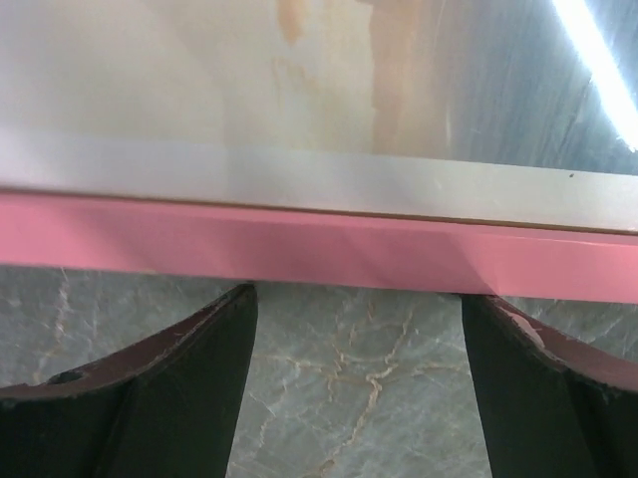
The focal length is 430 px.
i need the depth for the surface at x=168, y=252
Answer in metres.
Around 0.142 m.

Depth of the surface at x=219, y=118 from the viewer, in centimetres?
The camera is 12.7 cm from the surface at x=219, y=118.

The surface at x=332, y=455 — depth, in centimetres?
Around 19.3 cm.

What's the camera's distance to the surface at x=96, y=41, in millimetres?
Looks like 121 mm.

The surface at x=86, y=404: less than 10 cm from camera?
Yes

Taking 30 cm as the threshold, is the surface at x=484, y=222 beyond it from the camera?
No

